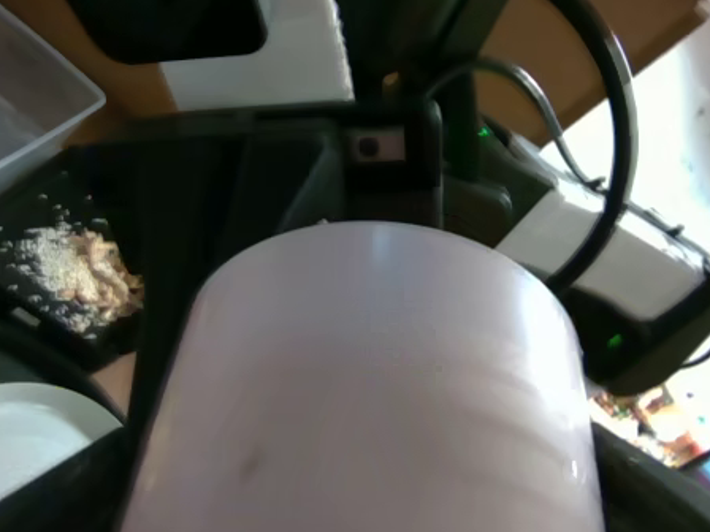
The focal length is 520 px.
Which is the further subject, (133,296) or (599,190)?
(133,296)

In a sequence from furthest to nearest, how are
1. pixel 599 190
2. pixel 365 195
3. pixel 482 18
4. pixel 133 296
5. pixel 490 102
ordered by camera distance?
pixel 490 102
pixel 133 296
pixel 599 190
pixel 482 18
pixel 365 195

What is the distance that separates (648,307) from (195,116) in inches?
13.09

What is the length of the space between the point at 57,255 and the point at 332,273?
0.58 m

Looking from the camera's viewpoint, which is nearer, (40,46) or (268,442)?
(268,442)

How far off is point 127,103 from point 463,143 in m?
0.72

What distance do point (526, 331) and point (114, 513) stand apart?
0.07 m

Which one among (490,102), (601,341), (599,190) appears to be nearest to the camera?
(599,190)

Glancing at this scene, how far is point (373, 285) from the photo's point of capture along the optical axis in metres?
0.07

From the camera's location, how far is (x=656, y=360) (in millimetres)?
369

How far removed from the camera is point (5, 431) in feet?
1.32

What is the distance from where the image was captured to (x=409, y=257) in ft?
0.25

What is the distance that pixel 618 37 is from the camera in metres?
0.76

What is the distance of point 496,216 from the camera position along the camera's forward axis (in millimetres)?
236

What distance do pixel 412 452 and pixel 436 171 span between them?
4.05 inches

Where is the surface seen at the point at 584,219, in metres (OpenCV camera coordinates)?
(0.126, -0.026, 0.280)

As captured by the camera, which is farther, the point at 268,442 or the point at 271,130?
the point at 271,130

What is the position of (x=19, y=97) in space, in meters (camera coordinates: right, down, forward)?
(-0.412, -0.208, 0.634)

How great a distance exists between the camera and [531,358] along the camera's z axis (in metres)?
0.07

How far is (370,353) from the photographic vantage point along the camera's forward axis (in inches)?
2.63

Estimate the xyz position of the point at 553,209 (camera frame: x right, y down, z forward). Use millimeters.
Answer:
(103, -29, 266)

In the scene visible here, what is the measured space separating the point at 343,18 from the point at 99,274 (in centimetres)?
48.5

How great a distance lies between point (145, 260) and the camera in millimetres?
108
